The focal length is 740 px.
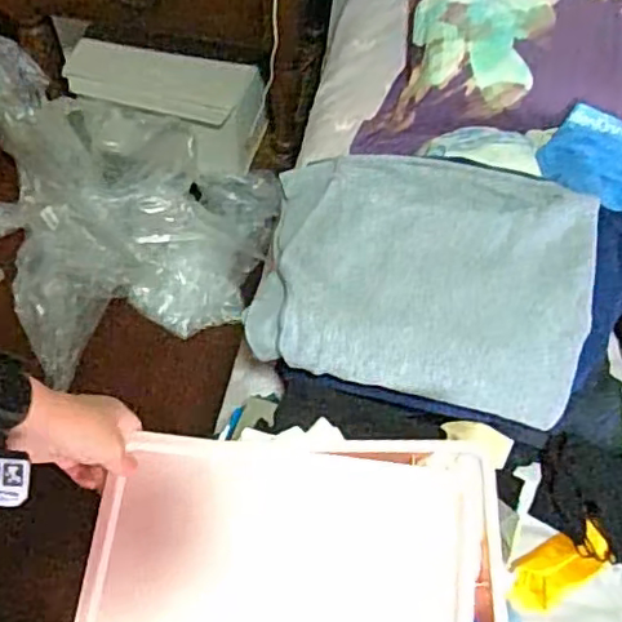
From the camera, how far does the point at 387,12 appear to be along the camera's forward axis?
1123mm

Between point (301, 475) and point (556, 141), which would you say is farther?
point (556, 141)

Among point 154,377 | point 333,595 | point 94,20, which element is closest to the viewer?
point 333,595

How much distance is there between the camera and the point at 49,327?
1.460 metres

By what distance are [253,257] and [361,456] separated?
87.5cm

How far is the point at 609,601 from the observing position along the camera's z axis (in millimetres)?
756

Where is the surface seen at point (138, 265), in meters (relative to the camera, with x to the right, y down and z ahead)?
(-0.329, -0.087, 1.419)

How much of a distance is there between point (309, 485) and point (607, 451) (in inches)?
14.64

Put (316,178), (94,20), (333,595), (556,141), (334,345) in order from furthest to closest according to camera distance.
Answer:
(94,20) → (556,141) → (316,178) → (334,345) → (333,595)

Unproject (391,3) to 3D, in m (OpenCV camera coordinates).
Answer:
(0.122, -0.462, 1.141)

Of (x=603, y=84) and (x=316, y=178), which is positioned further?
(x=603, y=84)

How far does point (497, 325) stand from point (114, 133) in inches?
38.76

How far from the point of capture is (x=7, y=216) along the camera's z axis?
1503 millimetres

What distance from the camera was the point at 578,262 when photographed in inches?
28.64

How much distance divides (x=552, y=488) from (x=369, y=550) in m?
0.305

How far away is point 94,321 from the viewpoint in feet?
4.794

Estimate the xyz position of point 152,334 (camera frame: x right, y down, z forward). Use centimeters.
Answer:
(-31.5, 4.8, 147.5)

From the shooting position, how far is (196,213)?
1.477m

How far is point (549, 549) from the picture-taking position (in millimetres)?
786

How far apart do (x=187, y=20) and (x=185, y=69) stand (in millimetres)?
114

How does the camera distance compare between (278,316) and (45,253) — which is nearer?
(278,316)

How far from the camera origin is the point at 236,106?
4.438ft

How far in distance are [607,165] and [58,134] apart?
3.376 feet
